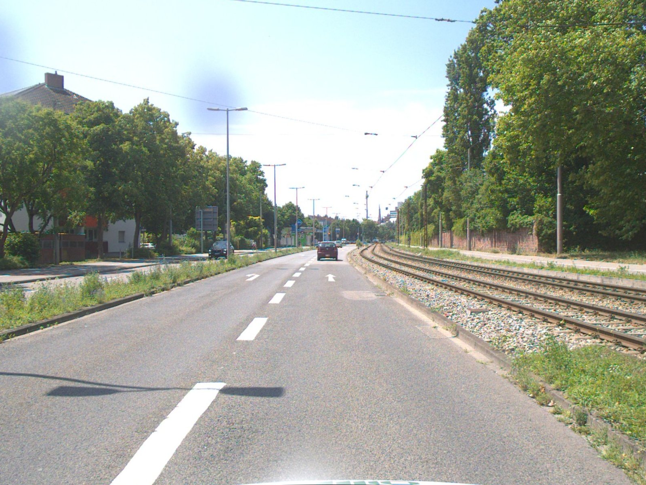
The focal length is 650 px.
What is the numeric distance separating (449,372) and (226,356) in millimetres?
2957

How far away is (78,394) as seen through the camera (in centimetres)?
661

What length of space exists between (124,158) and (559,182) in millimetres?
32912

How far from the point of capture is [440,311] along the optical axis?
1303 centimetres

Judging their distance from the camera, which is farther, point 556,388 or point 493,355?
point 493,355

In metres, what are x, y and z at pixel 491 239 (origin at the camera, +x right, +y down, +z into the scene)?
(15.58, -0.26, 59.89)

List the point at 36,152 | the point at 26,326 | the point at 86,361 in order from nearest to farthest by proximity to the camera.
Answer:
1. the point at 86,361
2. the point at 26,326
3. the point at 36,152

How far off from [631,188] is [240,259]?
2222cm

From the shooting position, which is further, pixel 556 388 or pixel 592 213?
pixel 592 213

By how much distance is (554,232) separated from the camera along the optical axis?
42.9 meters

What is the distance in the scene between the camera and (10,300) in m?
12.3

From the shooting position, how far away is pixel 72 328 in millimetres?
11548

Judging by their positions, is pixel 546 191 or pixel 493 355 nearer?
pixel 493 355

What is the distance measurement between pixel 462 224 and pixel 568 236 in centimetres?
3016

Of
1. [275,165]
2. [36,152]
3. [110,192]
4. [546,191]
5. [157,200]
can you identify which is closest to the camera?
[36,152]

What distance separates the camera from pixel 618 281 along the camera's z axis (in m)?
19.8

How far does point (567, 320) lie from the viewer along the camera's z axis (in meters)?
10.7

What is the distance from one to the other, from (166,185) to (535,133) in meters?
39.4

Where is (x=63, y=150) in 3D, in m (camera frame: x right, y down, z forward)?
(-15.92, -5.38, 40.18)

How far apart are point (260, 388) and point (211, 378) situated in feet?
2.16

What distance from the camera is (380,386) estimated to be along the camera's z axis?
22.7ft

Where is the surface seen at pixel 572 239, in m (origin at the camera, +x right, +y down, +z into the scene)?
(16.58, -0.23, 43.07)

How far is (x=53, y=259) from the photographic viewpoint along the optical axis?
163 feet
